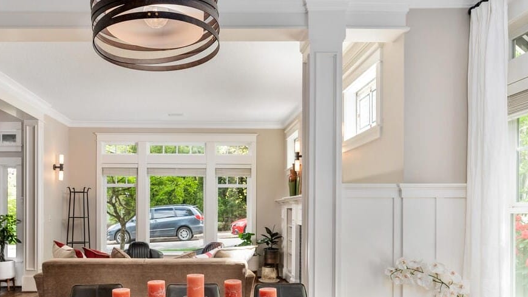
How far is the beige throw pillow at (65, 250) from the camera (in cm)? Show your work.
Edges: (52, 251), (75, 251)
Actual size ~ 23.7 cm
Apparent size = 75 - 52 = 23 px
Focal length ~ 440 px
Depth = focal length * actual size / apparent size = 440 * 23.7 / 23 = 453.4 cm
